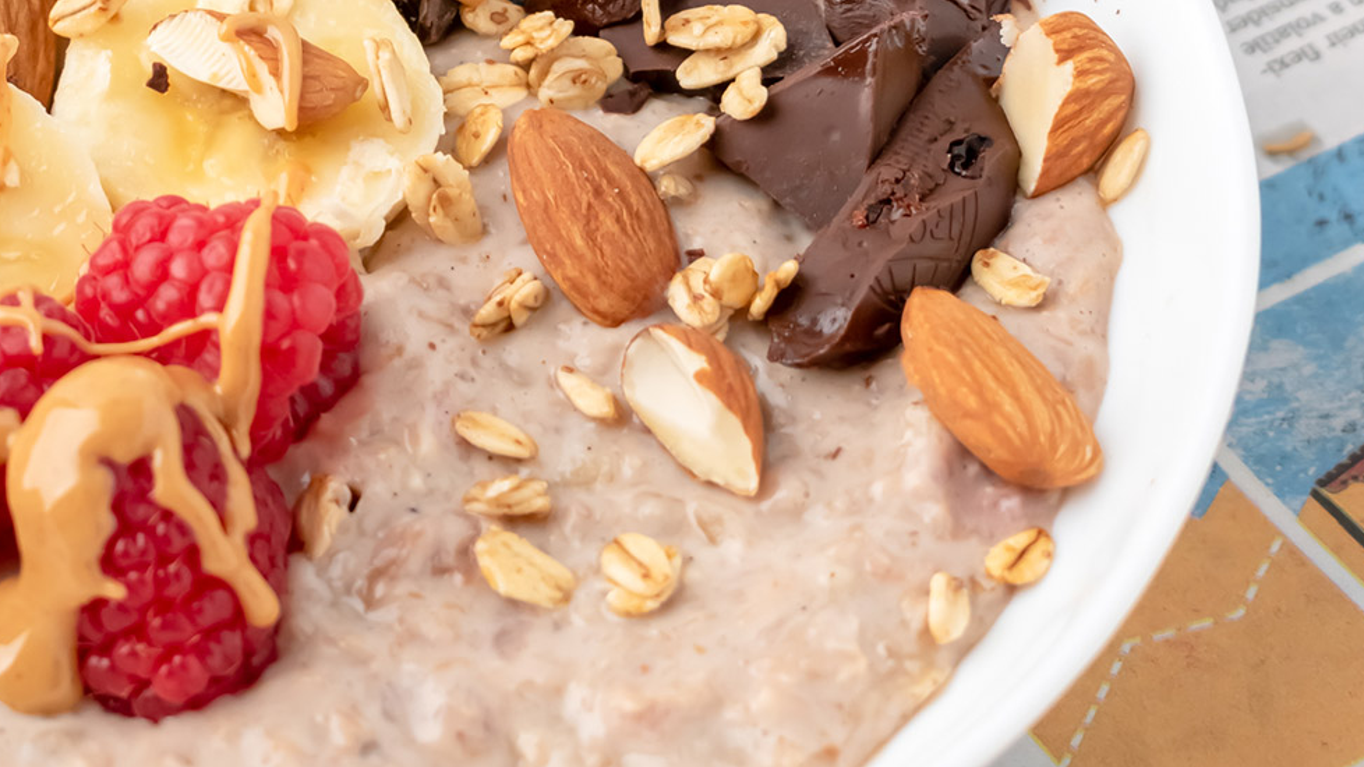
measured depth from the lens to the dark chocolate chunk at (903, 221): 9.7 in.
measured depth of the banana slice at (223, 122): 10.1 in.
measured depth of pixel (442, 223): 9.9 in.
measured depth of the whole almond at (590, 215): 9.8 in.
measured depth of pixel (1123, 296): 9.8 in.
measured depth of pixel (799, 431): 9.6 in.
